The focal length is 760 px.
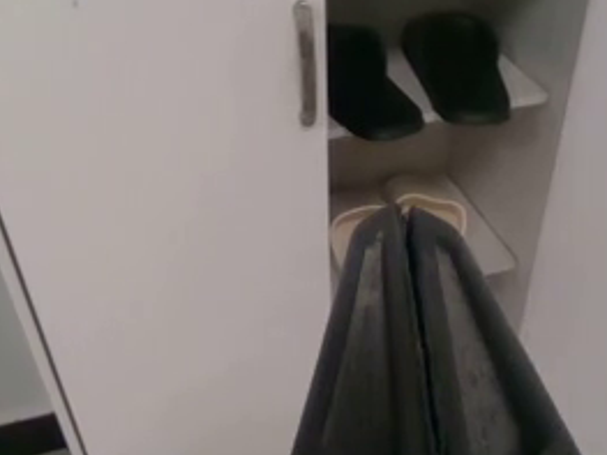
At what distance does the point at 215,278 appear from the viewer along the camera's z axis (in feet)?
2.079

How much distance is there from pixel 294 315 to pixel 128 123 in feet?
0.779

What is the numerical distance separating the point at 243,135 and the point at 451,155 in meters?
0.463

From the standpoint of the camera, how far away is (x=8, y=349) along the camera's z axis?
3.221ft

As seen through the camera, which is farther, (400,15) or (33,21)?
(400,15)

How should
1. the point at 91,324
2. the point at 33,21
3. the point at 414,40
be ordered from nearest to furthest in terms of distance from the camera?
1. the point at 33,21
2. the point at 91,324
3. the point at 414,40

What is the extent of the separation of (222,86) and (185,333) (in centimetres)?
23.1

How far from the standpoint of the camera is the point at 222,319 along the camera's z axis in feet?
2.182

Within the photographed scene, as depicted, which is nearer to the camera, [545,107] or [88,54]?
[88,54]

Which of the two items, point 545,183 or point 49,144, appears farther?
point 545,183

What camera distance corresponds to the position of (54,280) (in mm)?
593

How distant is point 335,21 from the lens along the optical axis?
0.839 metres

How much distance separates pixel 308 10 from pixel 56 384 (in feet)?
1.228

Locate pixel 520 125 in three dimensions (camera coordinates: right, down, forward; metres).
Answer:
(0.219, -0.102, 0.776)

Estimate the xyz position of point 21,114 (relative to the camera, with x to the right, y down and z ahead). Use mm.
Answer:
(-182, -73, 511)

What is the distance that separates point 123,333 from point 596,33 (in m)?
0.466

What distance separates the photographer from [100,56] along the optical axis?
50.3 cm

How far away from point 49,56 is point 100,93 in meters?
0.038

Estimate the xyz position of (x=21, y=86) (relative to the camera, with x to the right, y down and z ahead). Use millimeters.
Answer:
(-178, -89, 501)

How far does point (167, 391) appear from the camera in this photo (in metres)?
0.700

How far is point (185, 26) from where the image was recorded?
1.660 ft

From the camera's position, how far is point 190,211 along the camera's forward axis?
590 millimetres

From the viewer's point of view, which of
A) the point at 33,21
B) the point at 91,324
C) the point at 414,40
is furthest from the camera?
the point at 414,40
